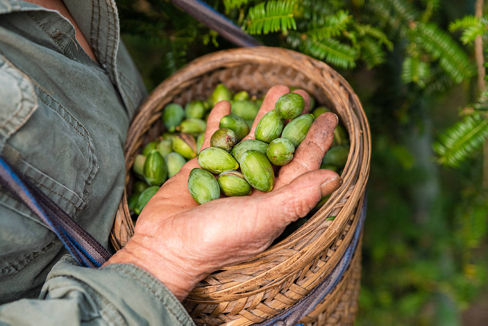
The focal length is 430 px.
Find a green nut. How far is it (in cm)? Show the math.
Location: (258, 170)
Edge pixels: (247, 151), (269, 191)
Apparent span = √((269 − 247)² + (191 − 151)²) = 46 px
Physical span ≈ 3.3 cm
Depth = focal length × physical span / apparent span = 430 × 3.3 / 46 = 30.8 cm
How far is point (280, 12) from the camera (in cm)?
37.8
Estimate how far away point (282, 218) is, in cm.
26.3
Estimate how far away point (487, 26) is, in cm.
38.4
